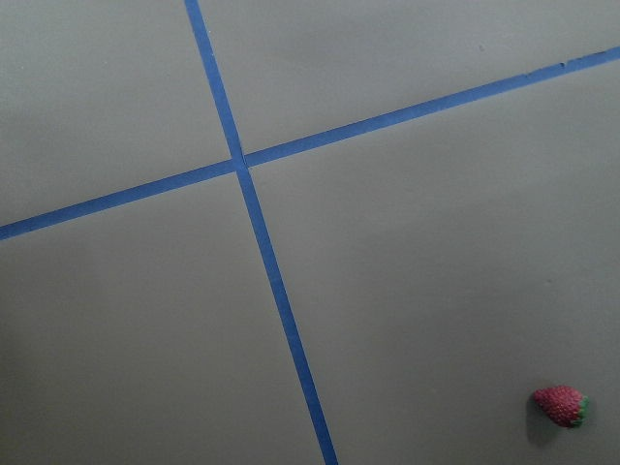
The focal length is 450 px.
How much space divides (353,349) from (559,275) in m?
0.17

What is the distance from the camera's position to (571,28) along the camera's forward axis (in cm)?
35.5

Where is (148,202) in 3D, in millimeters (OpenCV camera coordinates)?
(-123, -24, 342)

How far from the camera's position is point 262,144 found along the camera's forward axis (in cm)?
34.5

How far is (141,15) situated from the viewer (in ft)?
1.11

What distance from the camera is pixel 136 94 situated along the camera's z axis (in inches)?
13.40

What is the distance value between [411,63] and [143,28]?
0.674 ft

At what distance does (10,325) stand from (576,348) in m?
0.44

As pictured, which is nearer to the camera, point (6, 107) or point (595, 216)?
point (6, 107)

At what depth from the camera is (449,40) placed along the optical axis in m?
0.35

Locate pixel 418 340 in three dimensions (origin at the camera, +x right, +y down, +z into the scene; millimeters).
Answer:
(84, 83, 353)

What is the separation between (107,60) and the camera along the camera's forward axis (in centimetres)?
33.9

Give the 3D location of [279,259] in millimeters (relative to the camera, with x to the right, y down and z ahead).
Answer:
(-24, 18, 347)

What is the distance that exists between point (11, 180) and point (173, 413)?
8.44 inches

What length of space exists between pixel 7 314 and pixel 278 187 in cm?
22.6

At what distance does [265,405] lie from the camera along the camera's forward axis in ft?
1.14

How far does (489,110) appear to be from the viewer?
35.3 cm

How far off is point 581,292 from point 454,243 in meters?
0.11

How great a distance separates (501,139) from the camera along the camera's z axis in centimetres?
35.4
